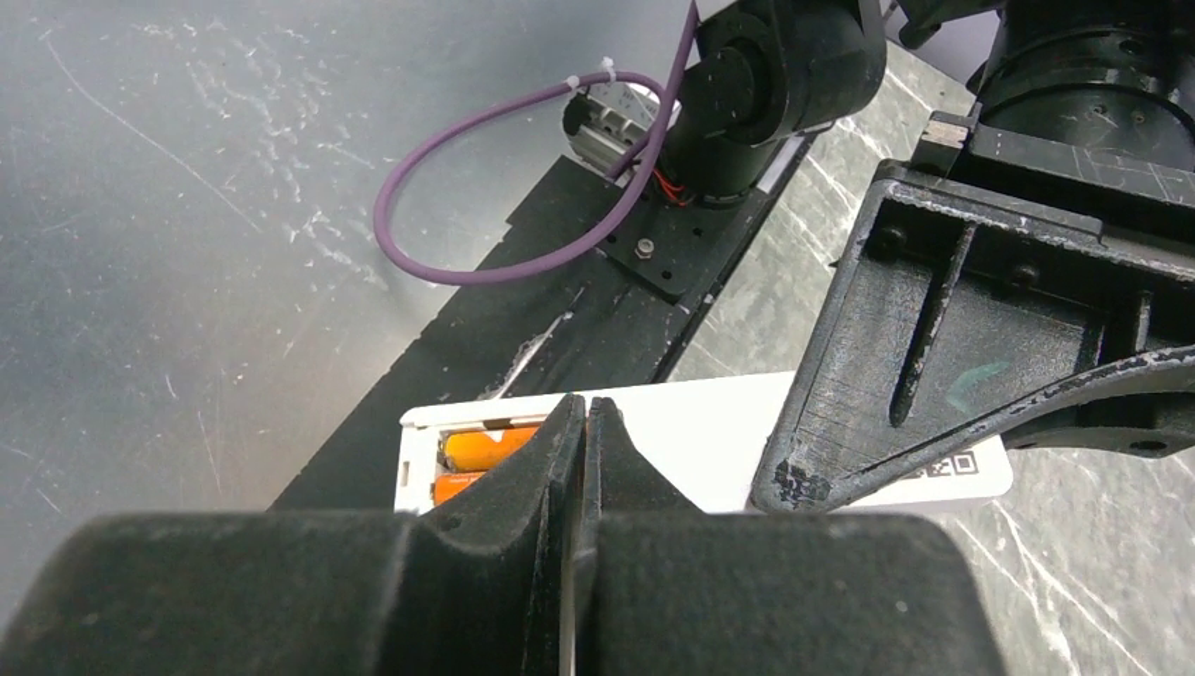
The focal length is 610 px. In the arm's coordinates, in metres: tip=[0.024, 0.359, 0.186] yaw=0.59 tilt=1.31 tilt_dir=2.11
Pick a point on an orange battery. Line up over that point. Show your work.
Orange battery: pixel (475, 449)
Where the gripper would land: (527, 516)
Offset right in the image ~ -0.026 m
Offset up in the image ~ -0.007 m, ignoring height (the point only appears above the landing spot because of the viewpoint)
Image right, in the arm's axes = (cos(yaw), sin(yaw)) = (cos(0.59), sin(0.59)) = (0.831, 0.556)
Image up, in the arm's axes = (-sin(yaw), cos(yaw)) = (-0.556, 0.831)
Move = offset right * image right + offset up * image up = -0.026 * (0.831, 0.556) + (-0.007) * (-0.556, 0.831) = (-0.018, -0.020) m
New position = tip + move = (0.024, 0.359) + (-0.018, -0.020) = (0.006, 0.339) m
Length of the move = sqrt((-0.018)**2 + (-0.020)**2) = 0.027 m
Lined up before the move (within 0.02 m)? 0.027 >= 0.02, so no
